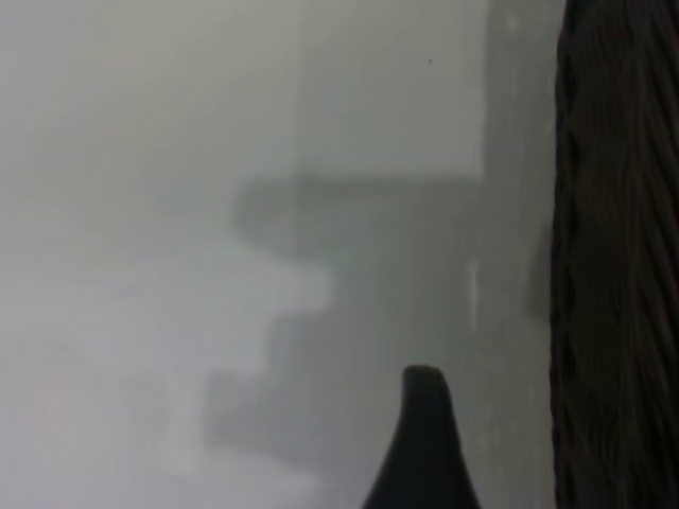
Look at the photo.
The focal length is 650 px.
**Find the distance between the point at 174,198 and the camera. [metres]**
0.247

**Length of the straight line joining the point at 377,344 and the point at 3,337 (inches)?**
5.5

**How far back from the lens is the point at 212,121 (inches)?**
9.8

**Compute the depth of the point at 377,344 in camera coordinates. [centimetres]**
24.4

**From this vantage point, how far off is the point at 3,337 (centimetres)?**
24.6

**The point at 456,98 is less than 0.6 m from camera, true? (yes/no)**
Yes.

